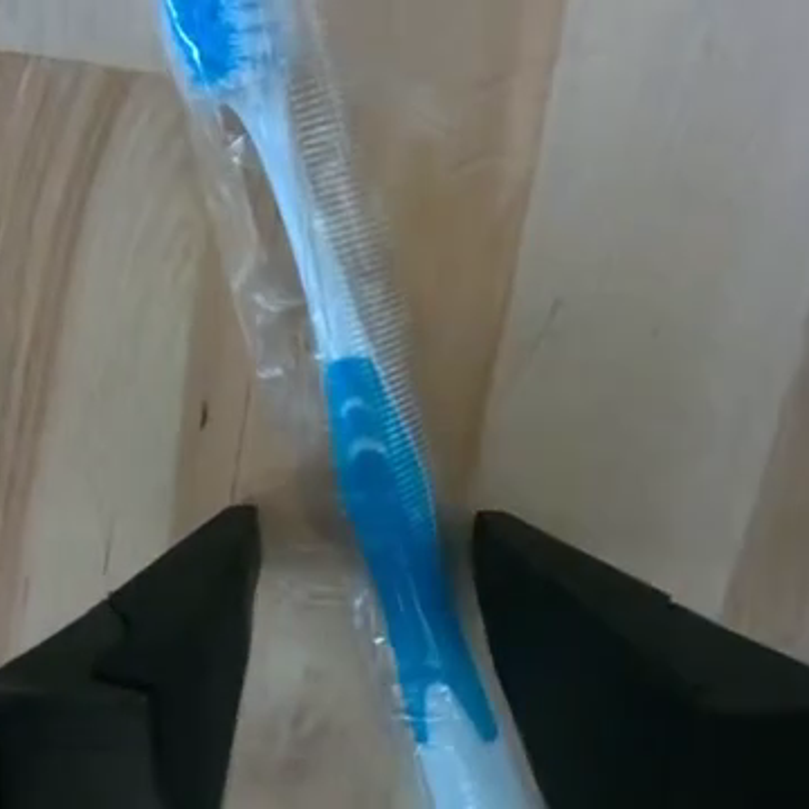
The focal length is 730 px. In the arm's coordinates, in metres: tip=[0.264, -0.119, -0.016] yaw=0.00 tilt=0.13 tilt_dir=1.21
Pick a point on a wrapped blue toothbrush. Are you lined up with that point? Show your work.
Wrapped blue toothbrush: at (347, 405)
Where the gripper would land: (366, 539)
Error right in the picture ~ -0.004 m
Error up in the picture ~ 0.023 m
Picture right, in the arm's axes = (cos(yaw), sin(yaw)) = (cos(0.00), sin(0.00)) = (1.000, 0.000)
Picture up, in the arm's axes = (-sin(yaw), cos(yaw)) = (0.000, 1.000)
Move = error right * picture right + error up * picture up = -0.004 * (1.000, 0.000) + 0.023 * (0.000, 1.000) = (-0.004, 0.023) m
Target = tip + move = (0.264, -0.119) + (-0.004, 0.023) = (0.260, -0.096) m
Distance to move = sqrt((-0.004)**2 + 0.023**2) = 0.023 m
Lined up (within 0.02 m)? 0.023 >= 0.02, so no
